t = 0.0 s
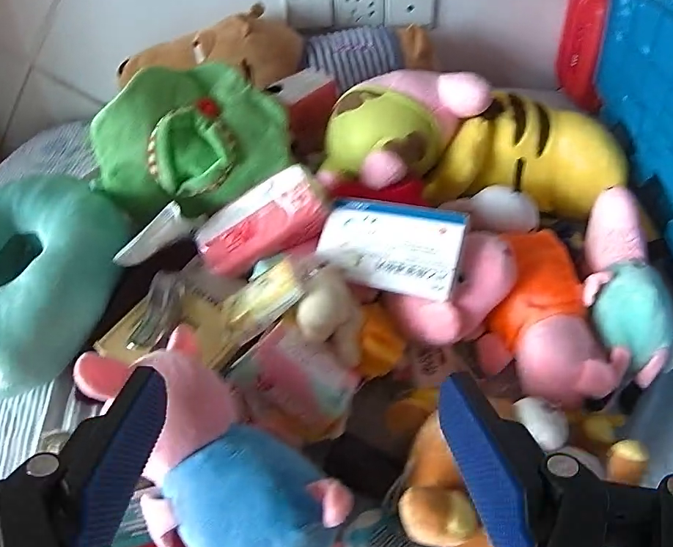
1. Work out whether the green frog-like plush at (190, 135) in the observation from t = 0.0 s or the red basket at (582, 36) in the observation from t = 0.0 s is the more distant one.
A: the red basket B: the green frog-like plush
A
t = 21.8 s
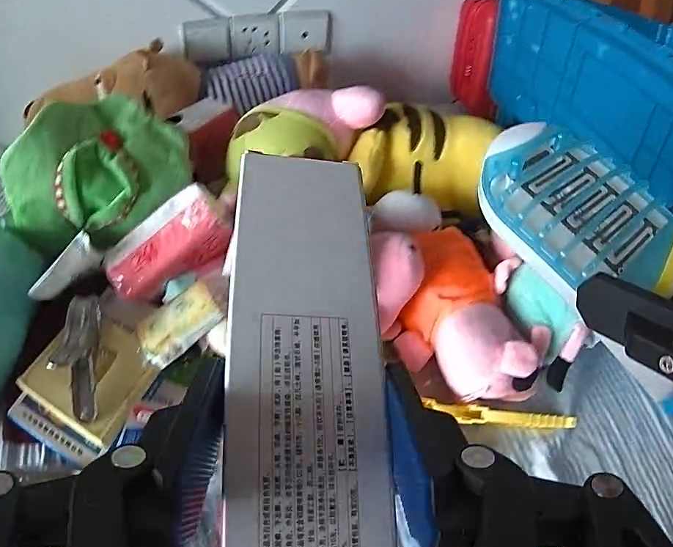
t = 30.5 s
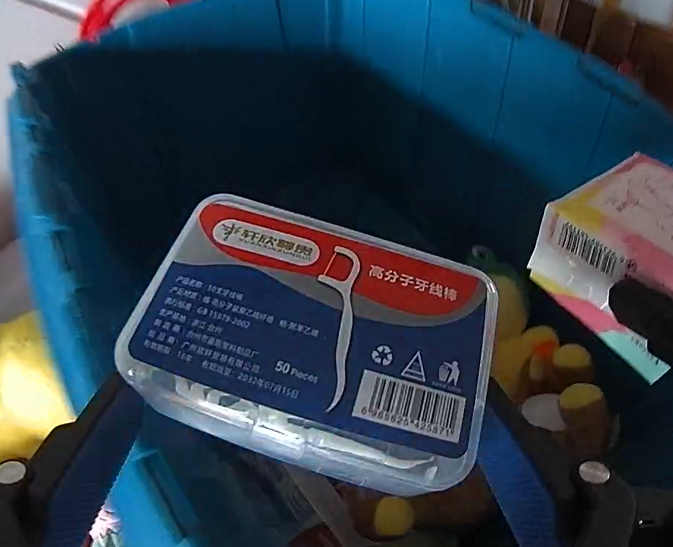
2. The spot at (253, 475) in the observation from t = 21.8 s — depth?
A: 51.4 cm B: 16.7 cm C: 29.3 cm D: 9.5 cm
D
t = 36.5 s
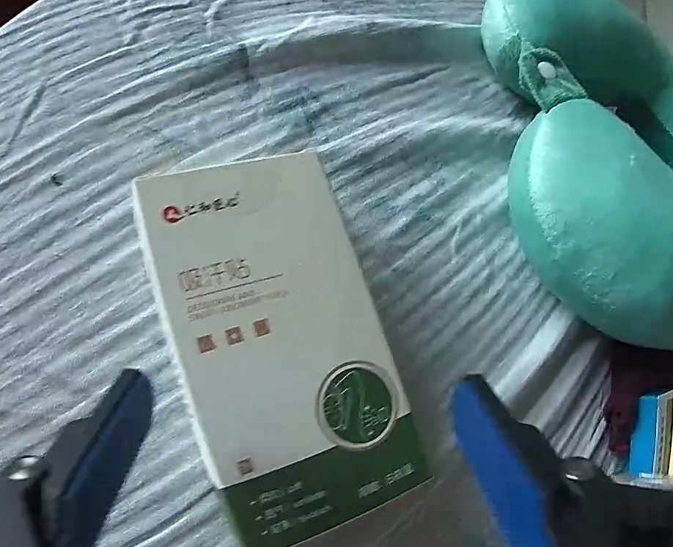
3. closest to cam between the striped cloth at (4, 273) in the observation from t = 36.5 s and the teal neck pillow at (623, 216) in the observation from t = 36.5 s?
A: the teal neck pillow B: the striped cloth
B
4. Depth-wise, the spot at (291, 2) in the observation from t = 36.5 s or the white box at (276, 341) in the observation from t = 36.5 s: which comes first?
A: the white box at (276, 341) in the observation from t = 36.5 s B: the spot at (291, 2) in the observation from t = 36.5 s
A
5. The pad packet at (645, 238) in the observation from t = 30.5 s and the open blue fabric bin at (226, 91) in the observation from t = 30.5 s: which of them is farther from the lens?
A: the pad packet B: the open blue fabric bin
B
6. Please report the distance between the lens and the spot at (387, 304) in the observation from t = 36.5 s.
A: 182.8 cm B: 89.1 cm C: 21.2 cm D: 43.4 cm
C
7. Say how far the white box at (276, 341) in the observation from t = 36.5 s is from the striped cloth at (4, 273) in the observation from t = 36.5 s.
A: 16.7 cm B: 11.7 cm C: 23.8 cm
B
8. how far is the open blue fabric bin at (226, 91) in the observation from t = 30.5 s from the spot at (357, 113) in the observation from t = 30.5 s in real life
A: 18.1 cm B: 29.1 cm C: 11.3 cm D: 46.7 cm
A
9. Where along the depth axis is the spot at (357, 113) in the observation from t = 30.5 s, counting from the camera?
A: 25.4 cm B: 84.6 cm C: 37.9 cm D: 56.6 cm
D
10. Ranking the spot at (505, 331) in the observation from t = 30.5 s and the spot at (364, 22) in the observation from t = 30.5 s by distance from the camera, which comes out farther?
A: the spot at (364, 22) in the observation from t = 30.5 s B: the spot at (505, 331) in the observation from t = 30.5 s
A
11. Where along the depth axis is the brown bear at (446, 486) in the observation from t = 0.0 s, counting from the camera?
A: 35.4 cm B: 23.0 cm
B
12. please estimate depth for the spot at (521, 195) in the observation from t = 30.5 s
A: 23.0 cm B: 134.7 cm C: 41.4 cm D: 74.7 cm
C
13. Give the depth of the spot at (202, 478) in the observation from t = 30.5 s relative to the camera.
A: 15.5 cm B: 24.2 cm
A
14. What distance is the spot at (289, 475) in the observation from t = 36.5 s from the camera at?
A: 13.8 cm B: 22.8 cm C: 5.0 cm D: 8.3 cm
A
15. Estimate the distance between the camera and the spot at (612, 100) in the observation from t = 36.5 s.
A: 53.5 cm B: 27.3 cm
B
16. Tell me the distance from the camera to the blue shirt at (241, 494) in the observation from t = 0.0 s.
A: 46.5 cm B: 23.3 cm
B
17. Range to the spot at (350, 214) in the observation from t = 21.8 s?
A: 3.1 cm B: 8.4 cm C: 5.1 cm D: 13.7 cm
D
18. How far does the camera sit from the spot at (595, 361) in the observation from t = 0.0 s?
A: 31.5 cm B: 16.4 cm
A
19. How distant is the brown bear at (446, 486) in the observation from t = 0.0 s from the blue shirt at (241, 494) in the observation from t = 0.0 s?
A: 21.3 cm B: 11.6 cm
B
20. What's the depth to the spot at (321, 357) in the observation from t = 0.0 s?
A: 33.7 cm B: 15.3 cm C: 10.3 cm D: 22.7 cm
A
